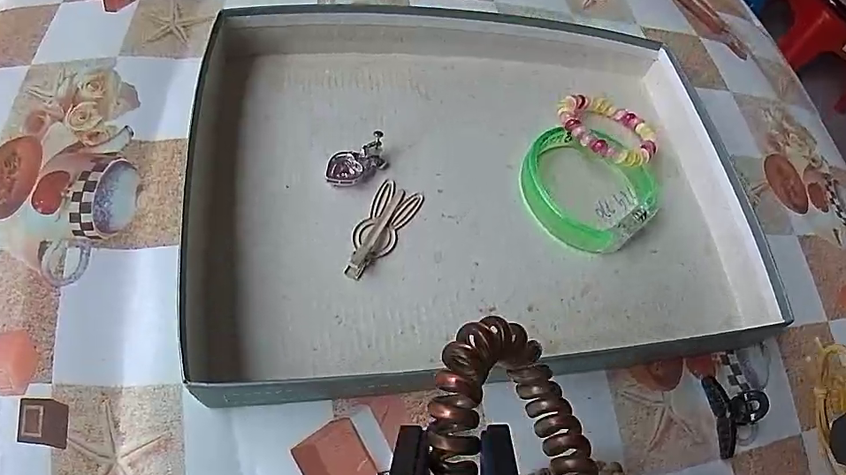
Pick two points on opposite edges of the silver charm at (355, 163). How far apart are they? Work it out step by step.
Real size: about 3.0 cm
Opposite edges: (327, 179), (380, 150)
Size in the image = sqrt((380 - 327)^2 + (179 - 150)^2) = 60 px
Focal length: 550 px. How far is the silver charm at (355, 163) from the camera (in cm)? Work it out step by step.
Distance = focal length * real size / size in the image = 550 * 3.0 / 60 = 27.5 cm
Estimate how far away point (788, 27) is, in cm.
145.2
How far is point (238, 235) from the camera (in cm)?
23.5
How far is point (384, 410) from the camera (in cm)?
22.2
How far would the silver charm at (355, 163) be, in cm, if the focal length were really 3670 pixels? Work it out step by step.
Distance = focal length * real size / size in the image = 3670 * 3.0 / 60 = 183.5 cm
